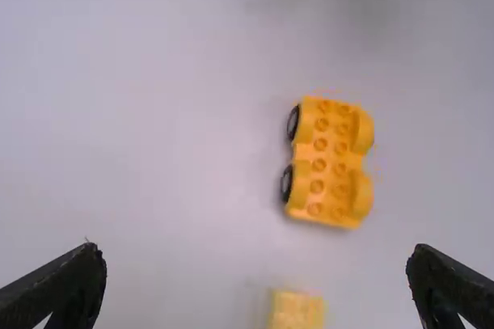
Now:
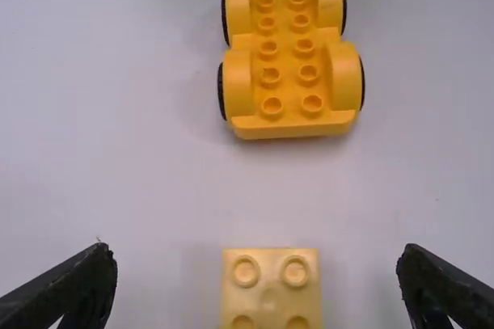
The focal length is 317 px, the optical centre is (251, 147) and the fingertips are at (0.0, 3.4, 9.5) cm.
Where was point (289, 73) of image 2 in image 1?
[329, 186]
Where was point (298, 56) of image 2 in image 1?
[337, 175]
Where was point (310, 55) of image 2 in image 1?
[343, 176]
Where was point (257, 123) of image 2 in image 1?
[304, 215]
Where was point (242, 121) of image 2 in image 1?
[295, 211]
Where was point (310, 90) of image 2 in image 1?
[339, 202]
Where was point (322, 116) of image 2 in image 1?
[342, 220]
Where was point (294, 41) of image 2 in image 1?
[336, 162]
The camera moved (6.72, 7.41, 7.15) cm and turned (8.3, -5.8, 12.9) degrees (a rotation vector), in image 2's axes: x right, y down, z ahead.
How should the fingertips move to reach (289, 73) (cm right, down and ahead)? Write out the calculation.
Match in image 1: (329, 186)
Lens distortion: small
Without the rotation = (329, 186) rotated by (-8.3, 5.8, -12.9) degrees = (379, 212)
Parallax in y = 212 − 73 = 139 px
Pixels from centre = 212 − 147 = 65 px
Depth = (focal length × move down − pixels from centre × move ahead) / parallax = (317 × 7.41 − 65 × 7.15) / 139 = (2348.97 − 464.75) / 139 = 1884.22 / 139 = 13.6 cm
Right of the camera = (x − centre x) × depth / focal length = (289 − 251) × 13.6 / 317 = 1.6 cm
Down from the camera = (y − centre y) × depth / focal length = (73 − 147) × 13.6 / 317 = -3.2 cm
Offset = (right, down, depth) − fingertips = (1.6, -3.2, 13.6) − (0.0, 3.4, 9.5) = (1.6, -6.6, 4.1) cm
Between the fingers? no
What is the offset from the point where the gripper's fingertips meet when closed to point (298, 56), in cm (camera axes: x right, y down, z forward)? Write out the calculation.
Match in image 1: (337, 175)
Lens distortion: small
Without the rotation = (337, 175) rotated by (-8.3, 5.8, -12.9) degrees = (384, 199)
Parallax in y = 199 − 56 = 143 px
Pixels from centre = 199 − 147 = 52 px
Depth = (focal length × move down − pixels from centre × move ahead) / parallax = (317 × 7.41 − 52 × 7.15) / 143 = (2348.97 − 371.8) / 143 = 1977.17 / 143 = 13.8 cm
Right of the camera = (x − centre x) × depth / focal length = (298 − 251) × 13.8 / 317 = 2.0 cm
Down from the camera = (y − centre y) × depth / focal length = (56 − 147) × 13.8 / 317 = -4.0 cm
Offset = (right, down, depth) − fingertips = (2.0, -4.0, 13.8) − (0.0, 3.4, 9.5) = (2.0, -7.4, 4.3) cm
Between the fingers? no
